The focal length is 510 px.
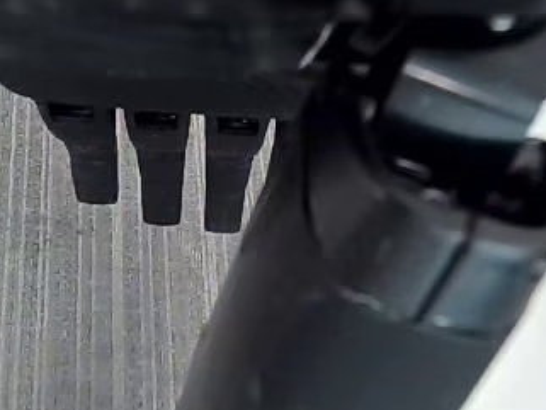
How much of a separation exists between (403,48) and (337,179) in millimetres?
15

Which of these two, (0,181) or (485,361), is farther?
(0,181)

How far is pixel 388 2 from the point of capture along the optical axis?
5.1cm

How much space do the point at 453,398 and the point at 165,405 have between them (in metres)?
0.582

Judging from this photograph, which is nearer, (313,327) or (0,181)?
(313,327)

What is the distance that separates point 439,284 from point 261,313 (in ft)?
0.070

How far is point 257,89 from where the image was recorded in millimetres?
80

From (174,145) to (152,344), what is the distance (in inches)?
20.99

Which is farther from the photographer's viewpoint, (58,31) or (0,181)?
(0,181)

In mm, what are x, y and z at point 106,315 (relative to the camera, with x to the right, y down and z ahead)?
(-201, 133, 601)

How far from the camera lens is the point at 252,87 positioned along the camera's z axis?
3.14 inches

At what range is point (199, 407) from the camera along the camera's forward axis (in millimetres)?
75

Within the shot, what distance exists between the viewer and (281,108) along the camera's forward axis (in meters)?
0.085

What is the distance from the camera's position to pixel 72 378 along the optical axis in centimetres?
56.6

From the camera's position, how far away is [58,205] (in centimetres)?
63.6

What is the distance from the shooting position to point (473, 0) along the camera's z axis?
0.167 feet

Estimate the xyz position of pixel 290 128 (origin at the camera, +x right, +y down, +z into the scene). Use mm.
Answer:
(2, -10, 66)

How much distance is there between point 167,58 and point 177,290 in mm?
600

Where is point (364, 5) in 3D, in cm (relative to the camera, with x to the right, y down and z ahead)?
(0.9, -1.9, 5.1)

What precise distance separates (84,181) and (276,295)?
0.096m

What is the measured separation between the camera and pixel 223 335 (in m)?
0.069
